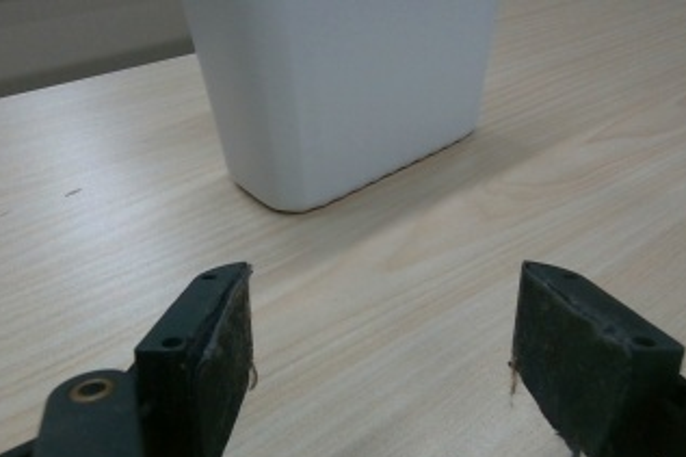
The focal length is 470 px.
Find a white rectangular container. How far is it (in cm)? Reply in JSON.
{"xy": [345, 79], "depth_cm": 19.1}
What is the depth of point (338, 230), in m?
0.204
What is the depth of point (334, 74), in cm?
18.6
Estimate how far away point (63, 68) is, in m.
1.312
